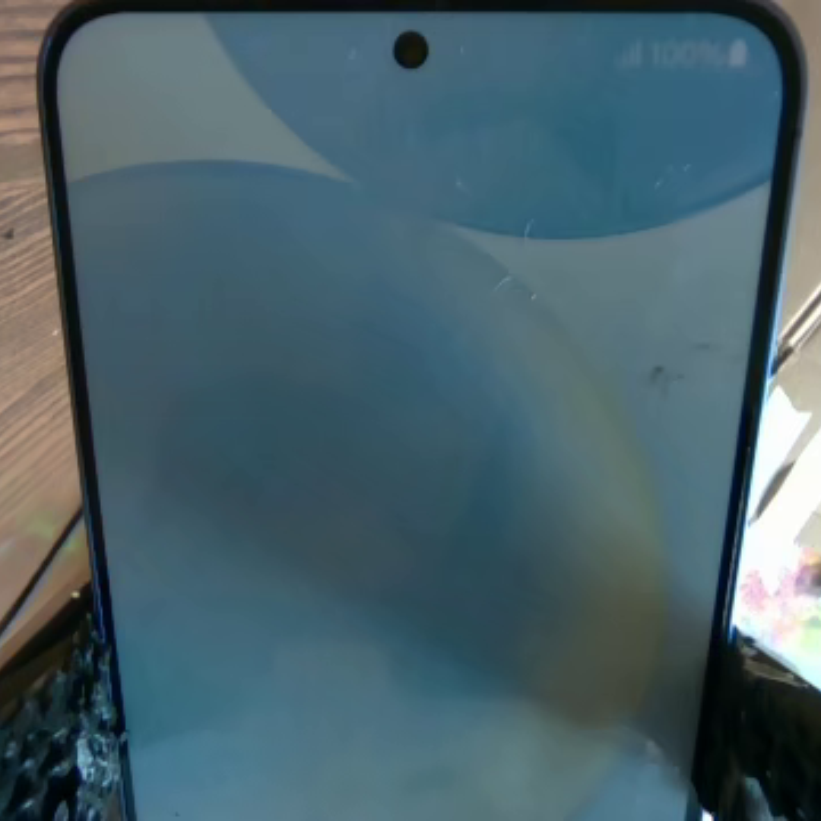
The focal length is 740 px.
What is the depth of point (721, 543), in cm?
8.5
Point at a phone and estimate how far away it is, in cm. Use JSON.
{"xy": [420, 217], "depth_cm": 7.7}
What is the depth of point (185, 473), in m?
0.085
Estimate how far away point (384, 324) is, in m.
0.080
